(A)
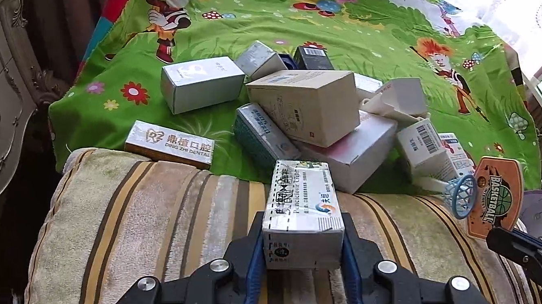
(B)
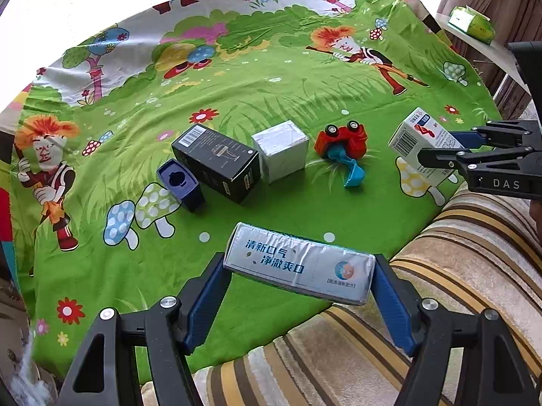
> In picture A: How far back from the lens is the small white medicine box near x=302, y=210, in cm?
11
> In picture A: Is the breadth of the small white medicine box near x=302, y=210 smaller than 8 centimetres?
Yes.
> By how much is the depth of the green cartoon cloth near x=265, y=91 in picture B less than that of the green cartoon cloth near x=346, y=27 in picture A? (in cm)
17
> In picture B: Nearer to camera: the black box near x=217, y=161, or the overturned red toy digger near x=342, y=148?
black box
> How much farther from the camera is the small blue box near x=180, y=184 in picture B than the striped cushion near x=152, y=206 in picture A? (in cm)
7
